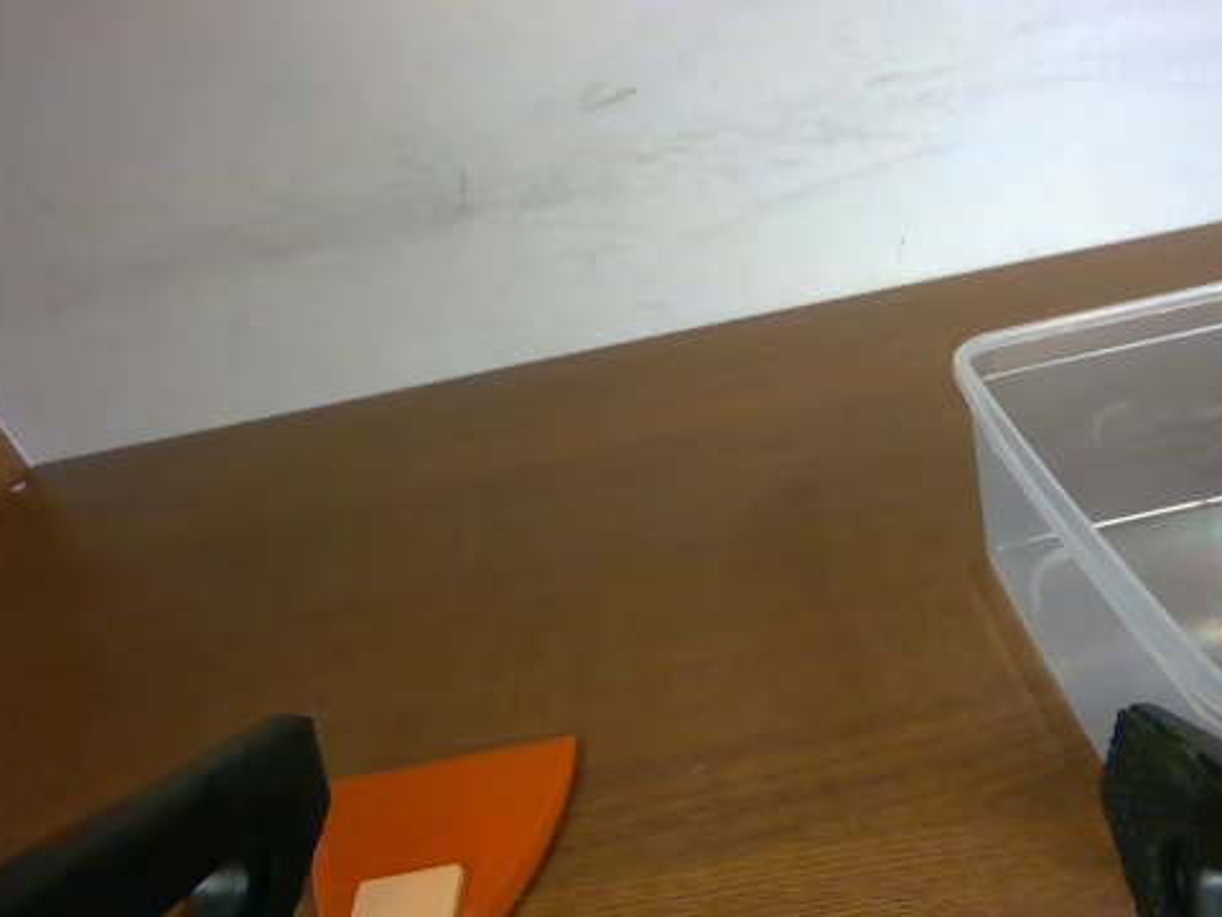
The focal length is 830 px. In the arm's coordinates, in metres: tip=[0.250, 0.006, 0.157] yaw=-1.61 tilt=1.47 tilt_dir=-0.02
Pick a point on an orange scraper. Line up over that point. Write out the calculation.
Orange scraper: at (467, 811)
Going straight down, the gripper lands: below the picture
Offset right in the picture ≈ -0.119 m
Offset up in the picture ≈ 0.114 m
Picture right, in the arm's axes = (cos(yaw), sin(yaw)) = (cos(-1.61), sin(-1.61)) = (-0.039, -0.999)
Picture up, in the arm's axes = (-sin(yaw), cos(yaw)) = (0.999, -0.039)
Move = offset right · picture right + offset up · picture up = -0.119 · (-0.039, -0.999) + 0.114 · (0.999, -0.039) = (0.119, 0.114) m
Target = tip + move = (0.250, 0.006) + (0.119, 0.114) = (0.369, 0.120) m
Distance to move = √(0.119² + 0.114²) = 0.165 m
Lined up already (within 0.02 m)? 0.165 ≥ 0.02, so no
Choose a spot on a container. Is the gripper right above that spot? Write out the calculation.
Container: at (1202, 416)
Going straight down, the gripper lands: below the picture
Offset right in the picture ≈ 0.175 m
Offset up in the picture ≈ 0.226 m
Picture right, in the arm's axes = (cos(yaw), sin(yaw)) = (cos(-1.61), sin(-1.61)) = (-0.039, -0.999)
Picture up, in the arm's axes = (-sin(yaw), cos(yaw)) = (0.999, -0.039)
Move = offset right · picture right + offset up · picture up = 0.175 · (-0.039, -0.999) + 0.226 · (0.999, -0.039) = (0.219, -0.184) m
Target = tip + move = (0.250, 0.006) + (0.219, -0.184) = (0.469, -0.178) m
Distance to move = √(0.219² + (-0.184)²) = 0.286 m
Lined up (within 0.02 m)? 0.286 ≥ 0.02, so no
